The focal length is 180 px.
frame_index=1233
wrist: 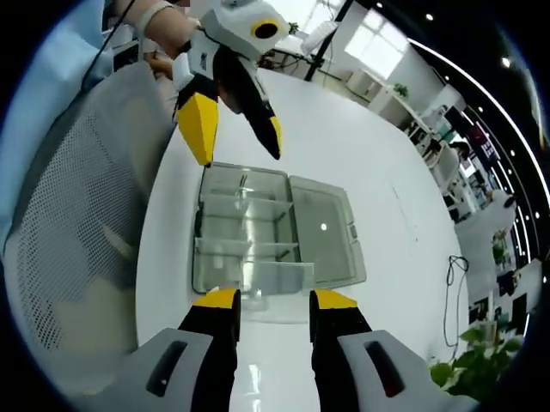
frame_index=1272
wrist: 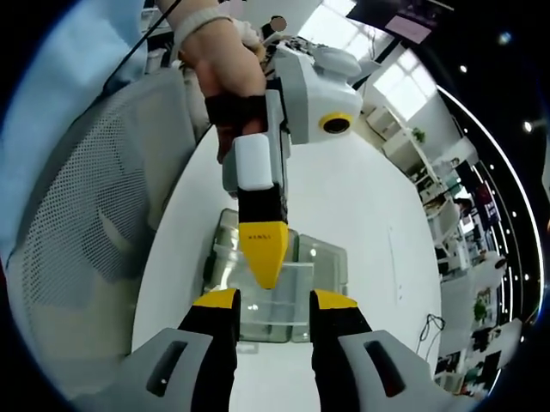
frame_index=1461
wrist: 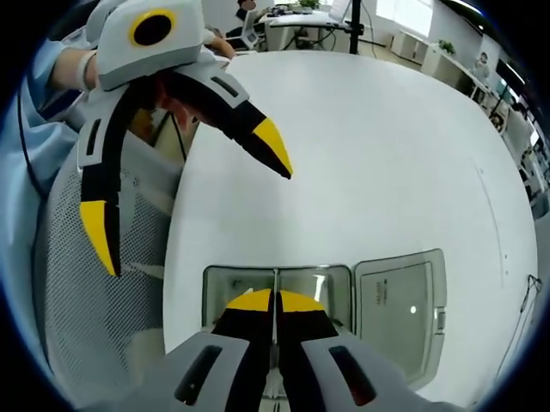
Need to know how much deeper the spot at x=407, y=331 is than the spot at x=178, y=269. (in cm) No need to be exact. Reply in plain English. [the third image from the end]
5 centimetres farther.

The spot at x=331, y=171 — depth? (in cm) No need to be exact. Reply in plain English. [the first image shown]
Estimated at 37 centimetres.

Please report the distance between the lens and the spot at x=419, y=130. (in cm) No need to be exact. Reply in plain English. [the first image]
Looks like 260 centimetres.

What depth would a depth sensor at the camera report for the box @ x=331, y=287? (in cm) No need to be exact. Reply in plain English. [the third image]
About 15 centimetres.

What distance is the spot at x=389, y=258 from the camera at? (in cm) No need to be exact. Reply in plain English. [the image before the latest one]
43 centimetres or so.

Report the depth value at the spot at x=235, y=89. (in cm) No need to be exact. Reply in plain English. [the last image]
12 centimetres from the camera.

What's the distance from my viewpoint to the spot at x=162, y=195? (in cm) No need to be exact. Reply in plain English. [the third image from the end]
22 centimetres.

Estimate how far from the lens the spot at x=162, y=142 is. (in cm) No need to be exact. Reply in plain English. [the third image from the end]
Around 26 centimetres.

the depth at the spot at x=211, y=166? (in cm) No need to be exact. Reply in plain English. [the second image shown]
About 30 centimetres from the camera.

